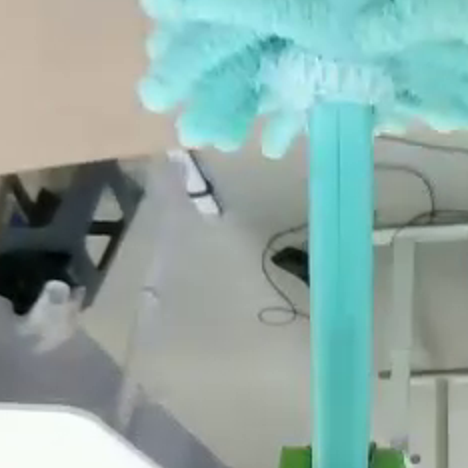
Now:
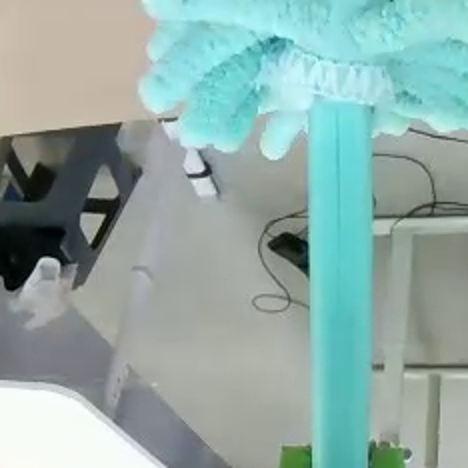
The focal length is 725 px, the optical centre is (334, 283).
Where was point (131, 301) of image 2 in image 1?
[139, 321]
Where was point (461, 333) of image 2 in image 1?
[465, 337]
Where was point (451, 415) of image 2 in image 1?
[459, 419]
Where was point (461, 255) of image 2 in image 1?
[462, 261]
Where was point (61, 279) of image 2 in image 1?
[68, 301]
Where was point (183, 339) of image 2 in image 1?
[191, 355]
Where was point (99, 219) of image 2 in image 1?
[104, 241]
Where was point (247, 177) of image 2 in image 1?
[248, 193]
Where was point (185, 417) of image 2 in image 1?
[195, 432]
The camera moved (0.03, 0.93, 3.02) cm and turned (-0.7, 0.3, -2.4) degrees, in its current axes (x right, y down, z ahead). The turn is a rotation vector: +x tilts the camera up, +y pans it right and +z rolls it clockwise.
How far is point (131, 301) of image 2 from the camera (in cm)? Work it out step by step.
Same point in image 1: (139, 321)
Lens distortion: too large to triangulate
Estimated depth ~ 163.4 cm
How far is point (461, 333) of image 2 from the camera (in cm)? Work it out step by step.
Same point in image 1: (465, 337)
Lens distortion: small
Corrected for the turn = (465, 337) rotated by (0.7, -0.3, 2.4) degrees = (459, 333)
Shift in x = 459 - 461 = -2 px, too small to triangulate
Estimated depth ~ 264.7 cm
